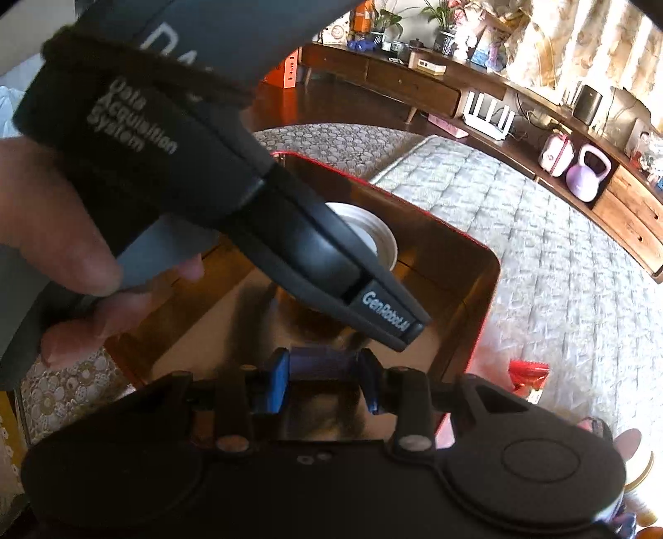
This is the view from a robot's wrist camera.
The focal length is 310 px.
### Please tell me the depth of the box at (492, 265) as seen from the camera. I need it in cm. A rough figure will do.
Looks like 17 centimeters.

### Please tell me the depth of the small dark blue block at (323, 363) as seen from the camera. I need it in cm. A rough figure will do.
Looks like 14 centimeters.

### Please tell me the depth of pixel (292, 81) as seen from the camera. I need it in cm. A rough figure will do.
Looks like 179 centimeters.

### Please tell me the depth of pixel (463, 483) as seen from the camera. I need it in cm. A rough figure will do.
Looks like 4 centimeters.

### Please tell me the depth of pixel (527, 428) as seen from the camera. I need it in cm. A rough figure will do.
Looks like 5 centimeters.

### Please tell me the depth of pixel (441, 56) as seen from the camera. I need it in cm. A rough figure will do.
Looks like 120 centimeters.

